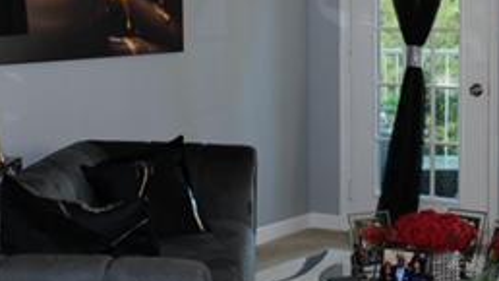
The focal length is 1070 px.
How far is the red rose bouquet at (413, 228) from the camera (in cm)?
334.0
